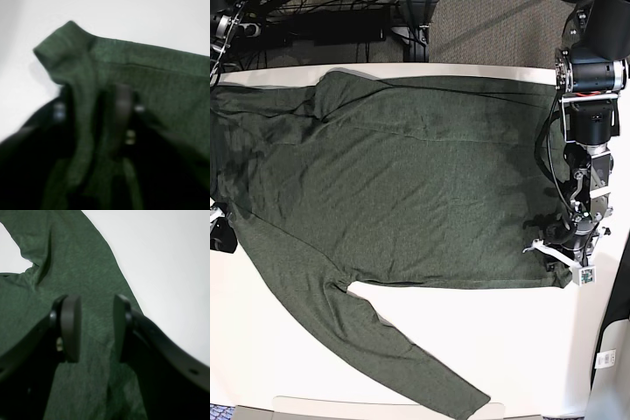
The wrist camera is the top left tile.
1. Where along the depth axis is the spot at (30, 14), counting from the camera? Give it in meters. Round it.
Around 0.12 m.
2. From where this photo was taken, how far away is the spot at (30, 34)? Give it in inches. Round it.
Around 5 in.
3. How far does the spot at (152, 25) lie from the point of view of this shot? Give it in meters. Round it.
Around 0.14 m.
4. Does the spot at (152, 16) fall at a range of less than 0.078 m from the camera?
No.
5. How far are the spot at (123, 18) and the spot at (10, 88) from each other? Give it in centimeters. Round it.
Around 10 cm.
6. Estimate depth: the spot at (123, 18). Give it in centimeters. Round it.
Around 13 cm.
